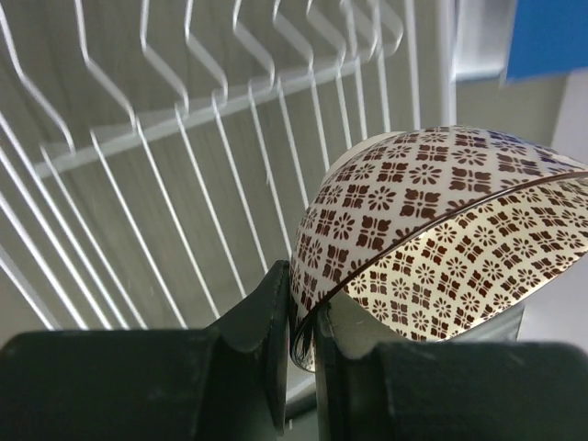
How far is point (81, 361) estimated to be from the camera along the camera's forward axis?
3.3 centimetres

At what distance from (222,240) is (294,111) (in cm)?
13.8

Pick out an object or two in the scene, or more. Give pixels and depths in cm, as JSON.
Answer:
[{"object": "upright prongs", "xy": [184, 101], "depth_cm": 28.3}]

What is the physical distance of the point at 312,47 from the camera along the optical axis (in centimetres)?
32.1

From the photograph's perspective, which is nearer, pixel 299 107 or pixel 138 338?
pixel 138 338

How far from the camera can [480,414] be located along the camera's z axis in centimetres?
2.9

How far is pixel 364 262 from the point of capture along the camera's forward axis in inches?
3.21

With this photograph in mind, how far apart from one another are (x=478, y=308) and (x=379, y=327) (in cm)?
10.0

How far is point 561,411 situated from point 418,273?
139 millimetres

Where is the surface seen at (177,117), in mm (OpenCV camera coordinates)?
(-96, -83, 284)

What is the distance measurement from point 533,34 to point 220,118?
0.338 meters

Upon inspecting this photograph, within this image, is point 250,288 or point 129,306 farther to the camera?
point 250,288

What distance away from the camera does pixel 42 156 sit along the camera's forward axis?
0.825 ft

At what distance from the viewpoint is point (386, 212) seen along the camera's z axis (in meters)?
0.084

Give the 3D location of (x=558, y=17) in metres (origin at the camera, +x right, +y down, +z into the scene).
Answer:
(0.281, -0.220, 0.385)

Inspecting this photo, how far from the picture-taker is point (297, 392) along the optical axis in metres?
0.476

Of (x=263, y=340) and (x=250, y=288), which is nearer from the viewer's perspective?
(x=263, y=340)

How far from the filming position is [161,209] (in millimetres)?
303
